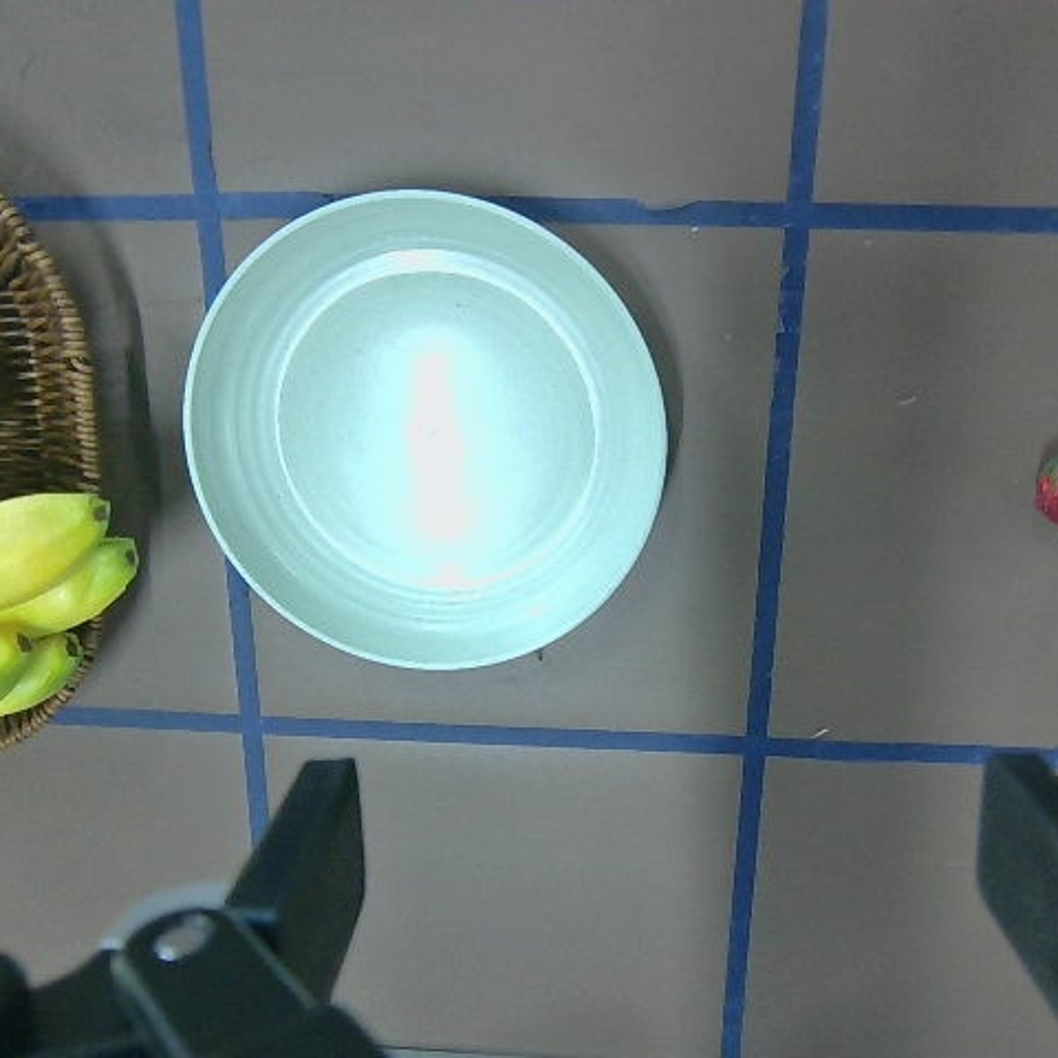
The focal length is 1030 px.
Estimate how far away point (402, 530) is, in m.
0.450
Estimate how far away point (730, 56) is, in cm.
39.3
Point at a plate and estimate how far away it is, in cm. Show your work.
Pixel: (428, 413)
Endpoints: (184, 429), (664, 429)
Size in pixels = 664 - 184 = 480 px
Real size ≈ 19.6 cm
Distance = focal length × real size / size in pixels = 1030 × 19.6 / 480 = 42.1 cm
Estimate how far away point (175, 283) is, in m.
0.430
